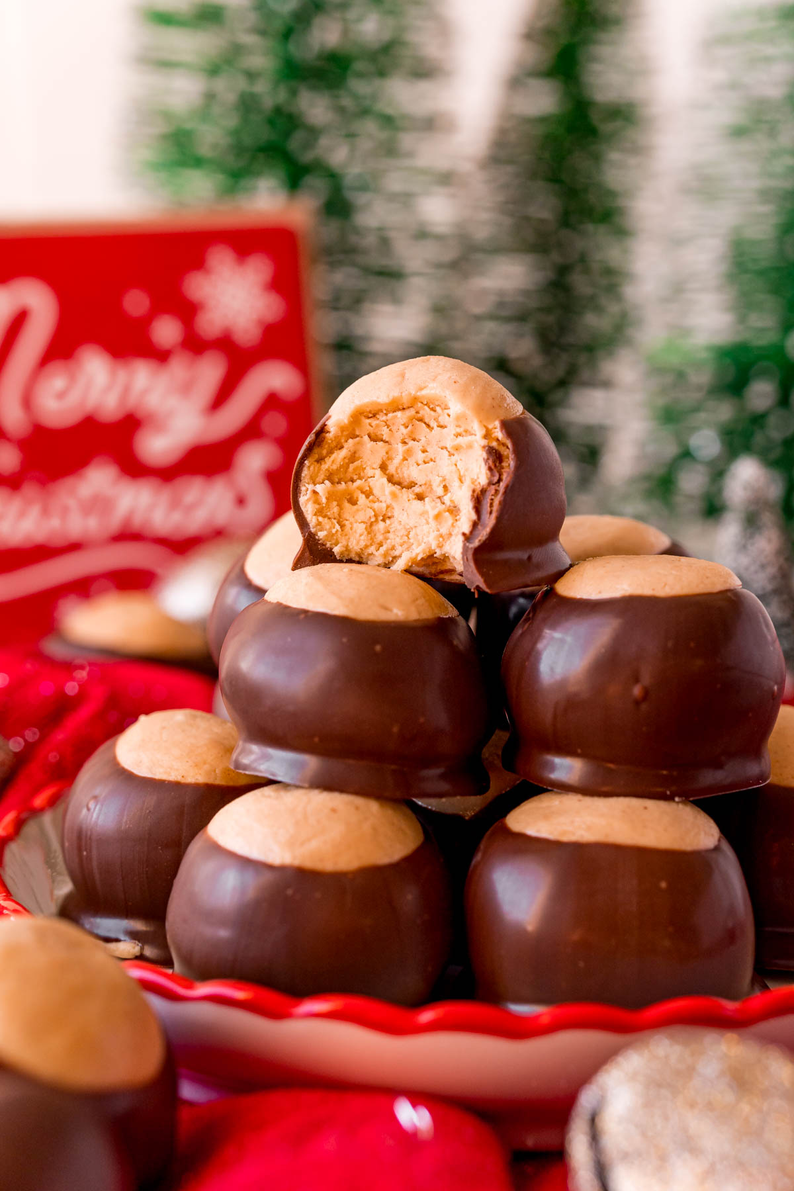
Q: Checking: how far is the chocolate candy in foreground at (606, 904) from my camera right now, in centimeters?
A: 18.3 centimeters.
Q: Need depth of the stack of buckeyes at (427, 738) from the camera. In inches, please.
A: 7.6 inches.
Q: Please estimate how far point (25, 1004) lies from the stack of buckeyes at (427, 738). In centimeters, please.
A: 5.8 centimeters.
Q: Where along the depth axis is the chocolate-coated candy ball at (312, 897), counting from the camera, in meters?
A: 0.184 meters.
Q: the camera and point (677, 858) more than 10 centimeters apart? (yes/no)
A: Yes.
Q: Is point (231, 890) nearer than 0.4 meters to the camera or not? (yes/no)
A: Yes.
